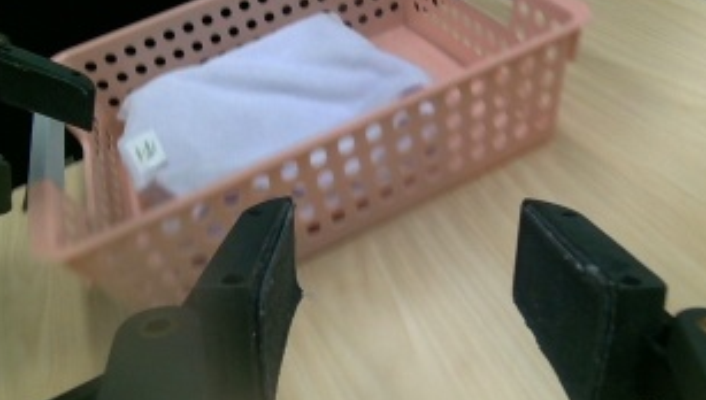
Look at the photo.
From the viewpoint of this photo, the basket at (394, 162) is 10.6 inches away.
As far as I can tell, the surface at (633, 17) is 15.3 inches from the camera.
Measured from the camera, the surface at (532, 145) is 12.2 inches away.
Looking at the surface at (14, 380) and the surface at (249, 228), the camera sits closer to the surface at (249, 228).
